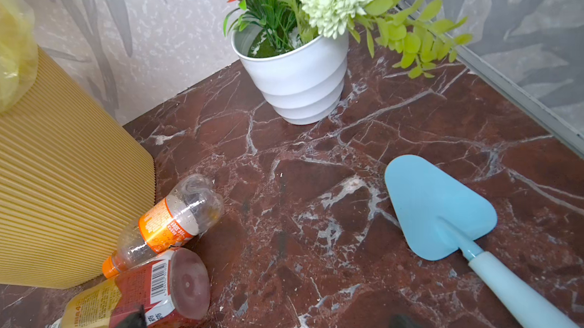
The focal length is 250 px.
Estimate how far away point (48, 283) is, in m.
0.33
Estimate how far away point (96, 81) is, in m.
0.47
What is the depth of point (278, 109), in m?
0.32
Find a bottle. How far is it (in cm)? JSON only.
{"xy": [189, 210], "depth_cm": 27.1}
